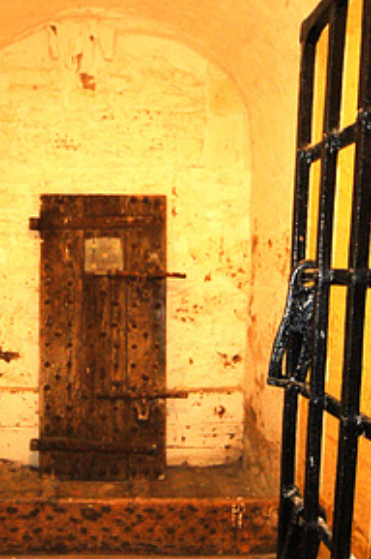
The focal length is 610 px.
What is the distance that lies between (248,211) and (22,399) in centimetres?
210

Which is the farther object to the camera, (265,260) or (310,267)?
(265,260)

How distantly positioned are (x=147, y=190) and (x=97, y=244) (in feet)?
1.71

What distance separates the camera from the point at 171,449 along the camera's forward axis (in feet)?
14.5

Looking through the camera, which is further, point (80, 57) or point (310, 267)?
point (80, 57)

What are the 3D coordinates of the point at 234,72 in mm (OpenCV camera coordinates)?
(314, -1375, 4277)

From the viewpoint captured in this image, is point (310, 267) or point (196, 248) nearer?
point (310, 267)

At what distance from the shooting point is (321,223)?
1.26 metres

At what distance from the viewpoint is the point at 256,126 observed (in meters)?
4.26

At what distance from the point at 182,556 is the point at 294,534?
5.90 feet

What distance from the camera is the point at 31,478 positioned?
421 centimetres

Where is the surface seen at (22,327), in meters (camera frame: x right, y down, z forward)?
(-1.18, 0.35, 4.29)

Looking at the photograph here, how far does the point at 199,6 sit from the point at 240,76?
0.59 metres

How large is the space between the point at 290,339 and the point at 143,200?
3227mm

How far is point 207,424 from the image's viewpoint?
4449mm

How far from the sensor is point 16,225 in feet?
14.0

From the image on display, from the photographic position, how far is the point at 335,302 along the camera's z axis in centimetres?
247

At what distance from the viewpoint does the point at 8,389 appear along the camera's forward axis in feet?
14.0

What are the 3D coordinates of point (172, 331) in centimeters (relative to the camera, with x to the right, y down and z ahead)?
(-10, 38, 440)

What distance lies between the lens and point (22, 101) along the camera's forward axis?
14.0 feet

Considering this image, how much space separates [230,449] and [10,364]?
1720mm
